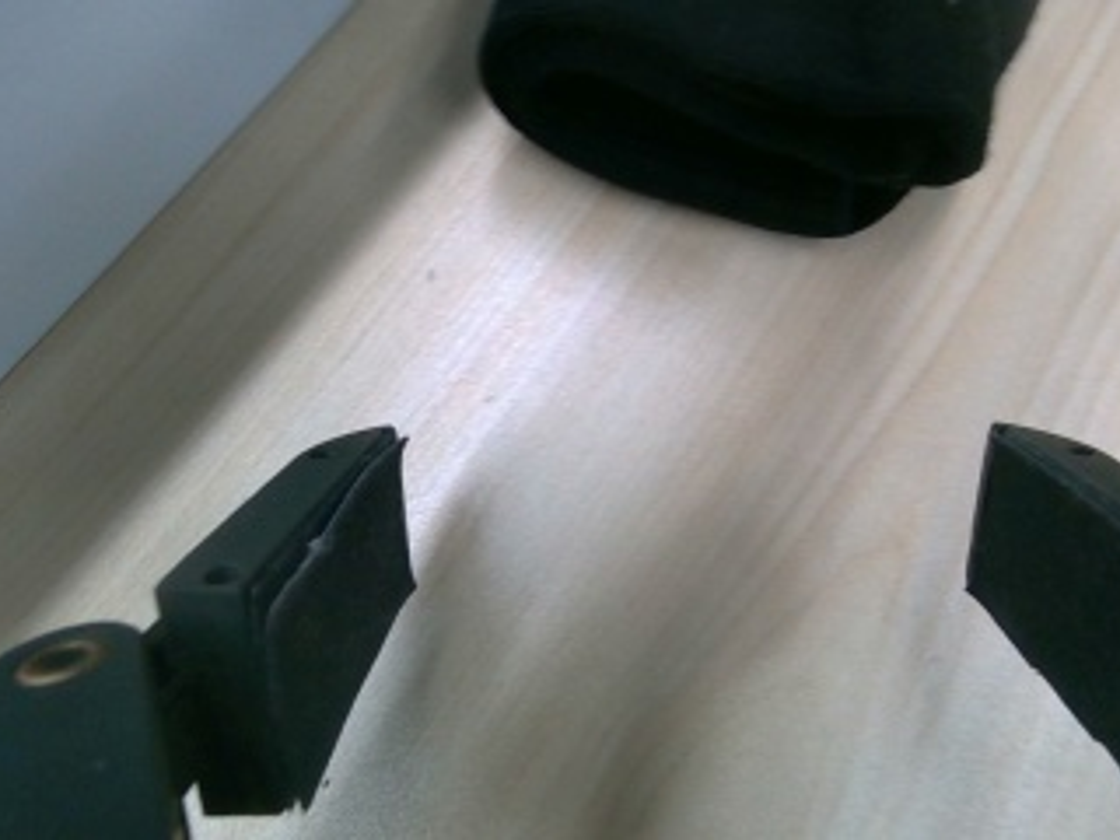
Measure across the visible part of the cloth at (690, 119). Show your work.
True span ≈ 7.3 cm
Edges: (509, 119), (992, 119)
Span in pixels = 992 − 509 = 483 px
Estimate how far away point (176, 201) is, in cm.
13.1
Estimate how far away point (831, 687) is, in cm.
12.1
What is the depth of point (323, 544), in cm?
7.4
